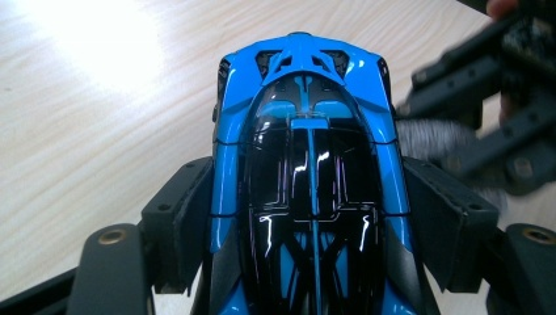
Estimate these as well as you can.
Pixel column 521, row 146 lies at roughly 4.3 in from the camera.
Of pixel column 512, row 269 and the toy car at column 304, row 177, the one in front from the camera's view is pixel column 512, row 269.
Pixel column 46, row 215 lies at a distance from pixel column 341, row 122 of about 7.6 in.
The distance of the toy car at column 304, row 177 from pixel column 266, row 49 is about 2.1 in.
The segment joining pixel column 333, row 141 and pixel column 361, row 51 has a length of 1.6 in.
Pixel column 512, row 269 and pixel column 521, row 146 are 3.1 in apart.
